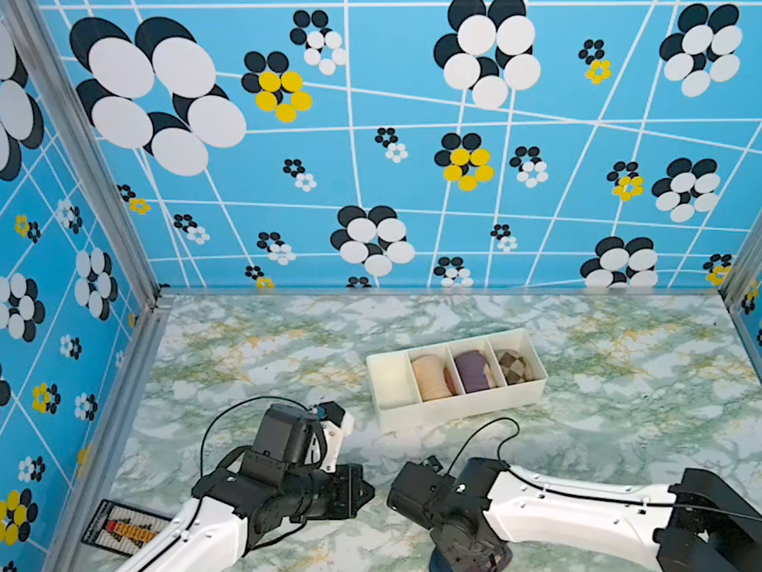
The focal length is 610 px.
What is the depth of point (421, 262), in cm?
121.0
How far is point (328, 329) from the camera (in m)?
1.17
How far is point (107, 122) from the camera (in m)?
0.98
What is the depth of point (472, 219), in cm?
114.0
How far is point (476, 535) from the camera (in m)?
0.62
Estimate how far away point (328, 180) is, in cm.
107.8
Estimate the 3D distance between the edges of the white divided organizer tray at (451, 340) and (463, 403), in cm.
11.9
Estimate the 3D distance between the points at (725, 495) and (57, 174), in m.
1.00
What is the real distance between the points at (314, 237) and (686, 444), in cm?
75.4
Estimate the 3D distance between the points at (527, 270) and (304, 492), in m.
0.73
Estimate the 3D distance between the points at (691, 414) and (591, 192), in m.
0.42
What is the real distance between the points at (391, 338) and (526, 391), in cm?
27.5
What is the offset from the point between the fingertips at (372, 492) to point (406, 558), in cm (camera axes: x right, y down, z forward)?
4.7, 10.9, 5.0
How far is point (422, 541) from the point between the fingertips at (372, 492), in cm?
12.9
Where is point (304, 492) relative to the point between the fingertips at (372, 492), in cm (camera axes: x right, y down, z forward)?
-7.3, -3.1, -13.2
